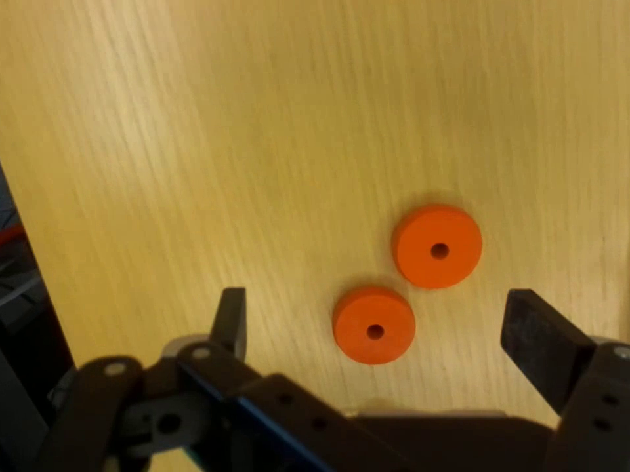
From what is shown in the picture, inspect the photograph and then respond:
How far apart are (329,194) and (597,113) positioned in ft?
0.360

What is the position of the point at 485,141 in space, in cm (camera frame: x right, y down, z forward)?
(6.9, -3.9, 20.1)

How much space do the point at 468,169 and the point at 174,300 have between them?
14.3 cm

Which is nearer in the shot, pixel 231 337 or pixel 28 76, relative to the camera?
pixel 231 337

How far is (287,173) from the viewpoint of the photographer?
0.204 m

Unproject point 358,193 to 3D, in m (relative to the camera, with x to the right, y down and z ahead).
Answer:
(0.018, -0.018, 0.207)

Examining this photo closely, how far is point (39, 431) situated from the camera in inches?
13.64

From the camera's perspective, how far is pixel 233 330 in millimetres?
127

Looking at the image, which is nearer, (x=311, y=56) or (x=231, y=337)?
(x=231, y=337)

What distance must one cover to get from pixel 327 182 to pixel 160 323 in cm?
10.4

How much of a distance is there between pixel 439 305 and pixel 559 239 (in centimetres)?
5.8

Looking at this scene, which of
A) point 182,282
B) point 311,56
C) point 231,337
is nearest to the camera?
point 231,337

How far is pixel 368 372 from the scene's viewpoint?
0.234 meters

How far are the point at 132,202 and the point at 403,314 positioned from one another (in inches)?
5.09

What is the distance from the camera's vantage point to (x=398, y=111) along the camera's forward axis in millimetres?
197

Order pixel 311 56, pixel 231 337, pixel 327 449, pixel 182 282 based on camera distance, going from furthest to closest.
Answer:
pixel 182 282 → pixel 311 56 → pixel 231 337 → pixel 327 449

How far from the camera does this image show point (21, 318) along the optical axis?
355mm

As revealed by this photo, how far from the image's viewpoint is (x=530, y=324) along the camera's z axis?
0.147 metres

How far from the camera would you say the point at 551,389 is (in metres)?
0.136

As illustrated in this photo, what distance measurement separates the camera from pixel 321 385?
0.237m

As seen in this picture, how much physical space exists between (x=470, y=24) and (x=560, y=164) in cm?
6.8

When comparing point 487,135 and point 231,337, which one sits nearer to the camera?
point 231,337

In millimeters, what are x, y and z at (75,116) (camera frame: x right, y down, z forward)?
(-100, -50, 196)
